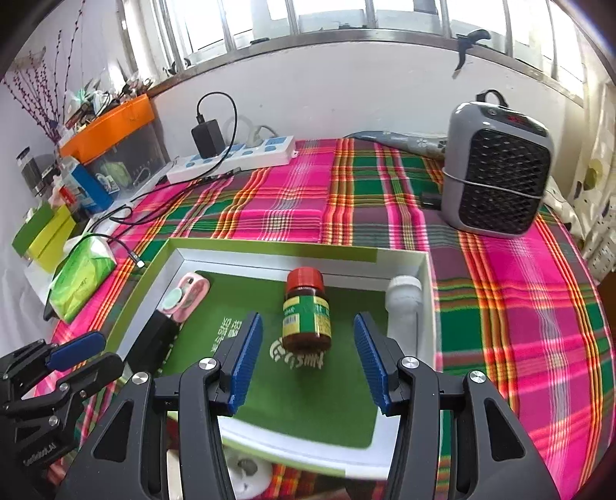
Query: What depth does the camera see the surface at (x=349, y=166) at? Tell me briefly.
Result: 32.9cm.
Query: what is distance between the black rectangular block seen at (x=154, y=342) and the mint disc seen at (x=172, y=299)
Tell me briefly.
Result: Estimated: 4.2cm.
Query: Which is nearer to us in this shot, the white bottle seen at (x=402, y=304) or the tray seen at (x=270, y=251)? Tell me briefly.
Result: The white bottle.
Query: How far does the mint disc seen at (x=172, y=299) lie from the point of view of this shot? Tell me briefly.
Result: Depth: 17.8cm.
